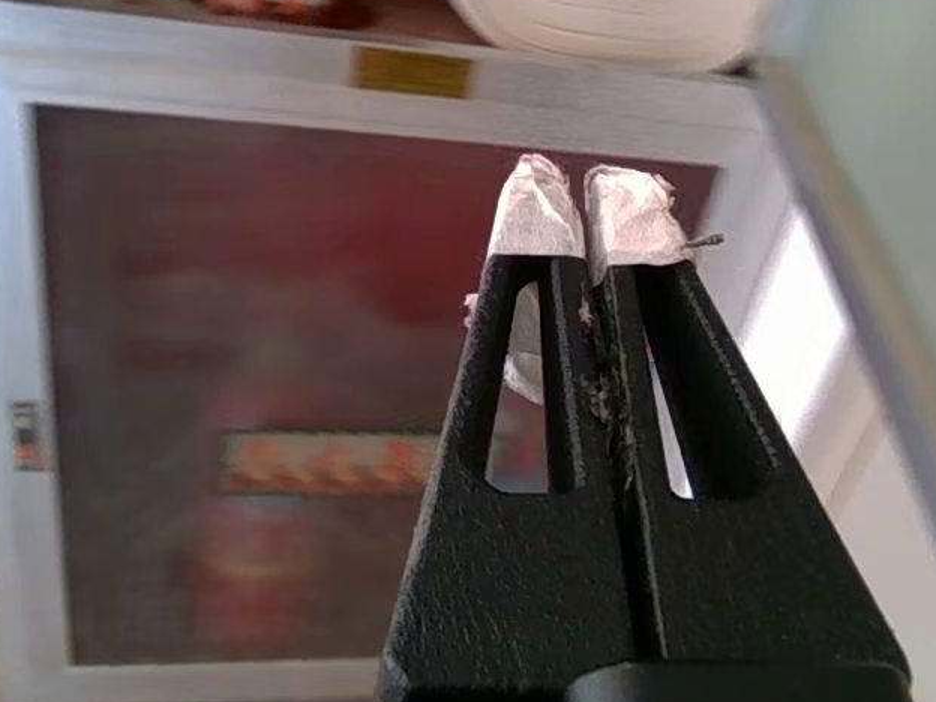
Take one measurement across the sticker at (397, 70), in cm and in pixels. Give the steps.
Physical span ≈ 8.8 cm
Edge pixels: (352, 66), (470, 78)
Apparent span = √((470 − 352)² + (78 − 66)²) = 119 px
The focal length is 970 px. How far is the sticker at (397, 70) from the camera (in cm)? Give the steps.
Depth = focal length × physical span / apparent span = 970 × 8.8 / 119 = 71.7 cm
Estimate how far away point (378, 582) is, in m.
1.06
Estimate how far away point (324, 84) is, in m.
0.72
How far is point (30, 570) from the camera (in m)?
0.96
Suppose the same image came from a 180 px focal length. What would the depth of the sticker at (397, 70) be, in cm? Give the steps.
Depth = focal length × physical span / apparent span = 180 × 8.8 / 119 = 13.3 cm
